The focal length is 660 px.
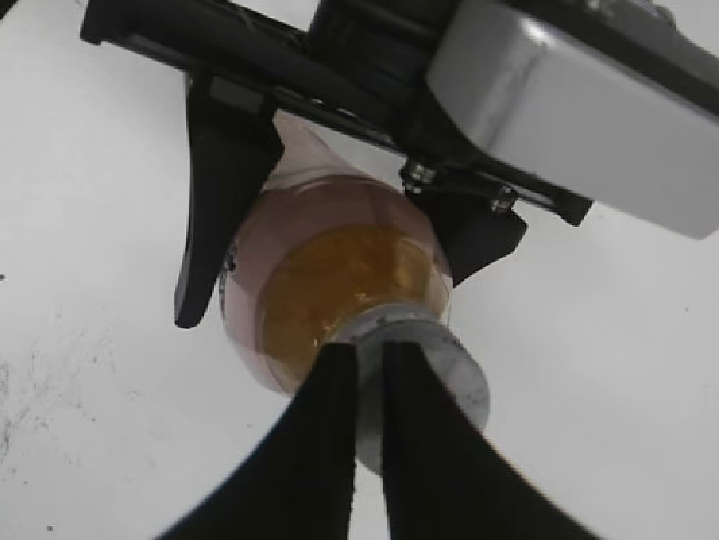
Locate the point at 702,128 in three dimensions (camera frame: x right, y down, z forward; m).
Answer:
(0.057, -0.024, 0.109)

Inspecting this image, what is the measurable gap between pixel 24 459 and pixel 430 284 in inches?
10.68

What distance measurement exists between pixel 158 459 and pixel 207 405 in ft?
0.125

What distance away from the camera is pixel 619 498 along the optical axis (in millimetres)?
436

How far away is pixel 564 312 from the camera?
1.262 ft

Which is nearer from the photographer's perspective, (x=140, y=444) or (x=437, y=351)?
(x=437, y=351)

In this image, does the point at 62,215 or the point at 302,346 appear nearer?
the point at 302,346

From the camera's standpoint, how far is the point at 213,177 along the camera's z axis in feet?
0.536

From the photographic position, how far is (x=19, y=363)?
323mm

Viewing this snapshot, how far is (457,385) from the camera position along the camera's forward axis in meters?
0.121

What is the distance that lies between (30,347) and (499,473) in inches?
11.75

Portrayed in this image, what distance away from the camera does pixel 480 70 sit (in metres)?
0.103

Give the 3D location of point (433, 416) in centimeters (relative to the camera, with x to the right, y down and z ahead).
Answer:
(1.0, 2.0, 9.1)

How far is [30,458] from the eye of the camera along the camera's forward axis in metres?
0.338

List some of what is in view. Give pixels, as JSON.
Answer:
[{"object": "cap", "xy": [436, 367]}]

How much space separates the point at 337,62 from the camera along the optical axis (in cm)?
15.5

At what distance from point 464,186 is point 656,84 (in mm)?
85

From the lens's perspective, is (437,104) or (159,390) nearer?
(437,104)
